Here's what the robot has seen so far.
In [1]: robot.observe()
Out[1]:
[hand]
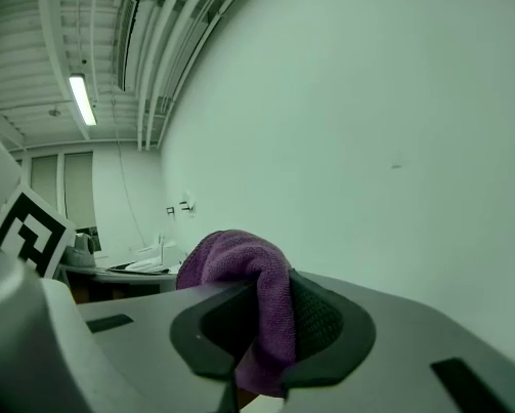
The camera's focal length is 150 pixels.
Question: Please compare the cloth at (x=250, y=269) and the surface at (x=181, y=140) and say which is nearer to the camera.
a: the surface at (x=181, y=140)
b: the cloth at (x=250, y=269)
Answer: b: the cloth at (x=250, y=269)

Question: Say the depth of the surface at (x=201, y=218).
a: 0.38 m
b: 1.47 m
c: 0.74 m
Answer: b: 1.47 m

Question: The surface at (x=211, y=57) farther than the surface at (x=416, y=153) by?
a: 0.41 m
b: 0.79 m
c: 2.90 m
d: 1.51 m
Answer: b: 0.79 m

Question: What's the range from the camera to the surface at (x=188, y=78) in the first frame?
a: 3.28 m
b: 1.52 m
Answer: b: 1.52 m

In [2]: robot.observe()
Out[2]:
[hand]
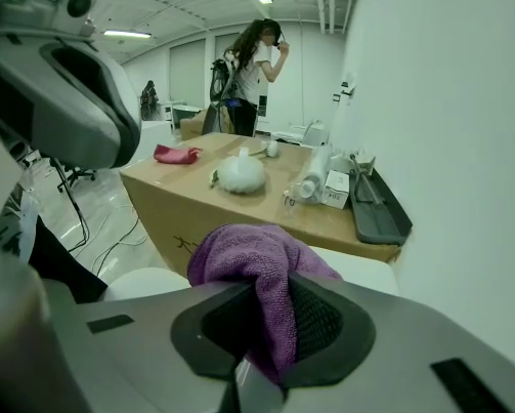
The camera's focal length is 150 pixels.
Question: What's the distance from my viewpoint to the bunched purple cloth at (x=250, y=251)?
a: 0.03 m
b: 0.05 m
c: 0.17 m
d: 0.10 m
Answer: d: 0.10 m

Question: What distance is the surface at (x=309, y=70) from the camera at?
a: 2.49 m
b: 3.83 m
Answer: a: 2.49 m

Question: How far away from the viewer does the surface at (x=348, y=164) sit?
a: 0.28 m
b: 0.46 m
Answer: b: 0.46 m

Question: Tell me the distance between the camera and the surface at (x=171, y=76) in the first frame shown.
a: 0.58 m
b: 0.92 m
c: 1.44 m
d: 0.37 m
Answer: c: 1.44 m

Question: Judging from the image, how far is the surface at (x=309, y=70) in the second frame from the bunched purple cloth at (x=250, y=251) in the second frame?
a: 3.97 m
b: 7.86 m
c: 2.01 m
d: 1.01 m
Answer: a: 3.97 m

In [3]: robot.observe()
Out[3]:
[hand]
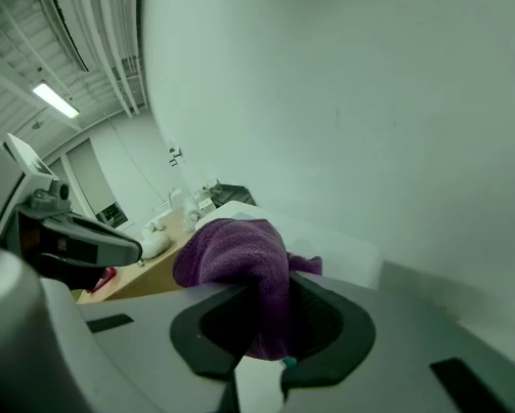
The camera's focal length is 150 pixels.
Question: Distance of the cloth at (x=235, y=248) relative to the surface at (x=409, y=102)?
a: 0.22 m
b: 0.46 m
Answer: a: 0.22 m

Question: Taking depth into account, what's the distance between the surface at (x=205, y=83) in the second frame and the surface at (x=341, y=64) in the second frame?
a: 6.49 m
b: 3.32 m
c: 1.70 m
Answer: b: 3.32 m

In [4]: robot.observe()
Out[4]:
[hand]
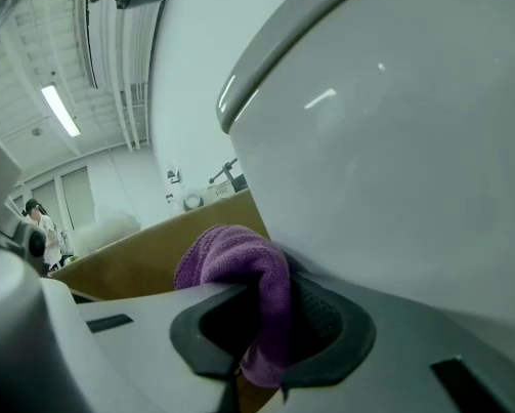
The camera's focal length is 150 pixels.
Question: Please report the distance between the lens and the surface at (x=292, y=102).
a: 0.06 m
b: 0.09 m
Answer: a: 0.06 m

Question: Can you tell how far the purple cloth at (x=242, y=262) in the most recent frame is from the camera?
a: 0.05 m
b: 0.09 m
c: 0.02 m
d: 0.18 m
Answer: b: 0.09 m

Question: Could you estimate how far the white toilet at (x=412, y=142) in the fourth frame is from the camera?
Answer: 0.03 m

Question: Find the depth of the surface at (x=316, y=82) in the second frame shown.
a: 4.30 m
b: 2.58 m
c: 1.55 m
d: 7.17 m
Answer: b: 2.58 m

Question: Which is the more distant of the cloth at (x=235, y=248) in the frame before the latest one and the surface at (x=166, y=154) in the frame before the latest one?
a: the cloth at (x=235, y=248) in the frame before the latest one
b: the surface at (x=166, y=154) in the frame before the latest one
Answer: b: the surface at (x=166, y=154) in the frame before the latest one

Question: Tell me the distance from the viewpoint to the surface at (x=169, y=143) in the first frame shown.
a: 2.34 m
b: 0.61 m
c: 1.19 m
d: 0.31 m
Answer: a: 2.34 m

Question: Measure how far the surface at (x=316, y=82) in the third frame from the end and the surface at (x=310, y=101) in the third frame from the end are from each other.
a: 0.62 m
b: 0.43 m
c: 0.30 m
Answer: b: 0.43 m

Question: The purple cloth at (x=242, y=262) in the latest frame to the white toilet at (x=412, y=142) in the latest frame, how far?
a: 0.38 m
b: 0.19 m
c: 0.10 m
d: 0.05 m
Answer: c: 0.10 m

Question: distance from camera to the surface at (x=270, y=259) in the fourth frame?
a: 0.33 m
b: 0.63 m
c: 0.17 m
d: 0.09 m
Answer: d: 0.09 m

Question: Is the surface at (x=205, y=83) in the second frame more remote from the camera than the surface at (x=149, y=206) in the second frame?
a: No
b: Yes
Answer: b: Yes

